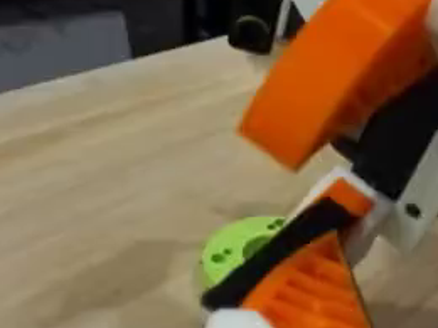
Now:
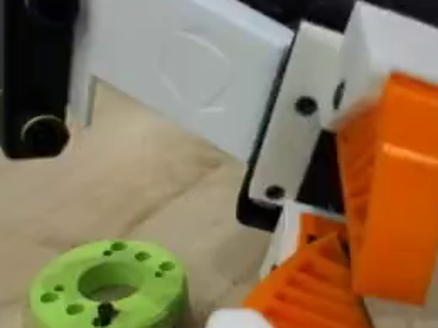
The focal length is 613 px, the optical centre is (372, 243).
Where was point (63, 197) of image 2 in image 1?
[238, 173]
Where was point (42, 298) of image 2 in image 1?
[213, 258]
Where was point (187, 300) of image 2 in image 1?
hidden
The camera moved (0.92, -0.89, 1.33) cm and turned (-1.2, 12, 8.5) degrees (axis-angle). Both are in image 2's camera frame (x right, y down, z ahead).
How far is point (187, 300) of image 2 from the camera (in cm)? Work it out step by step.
Same point in image 1: hidden, so can't triangulate
Depth by eye ≈ 39.1 cm
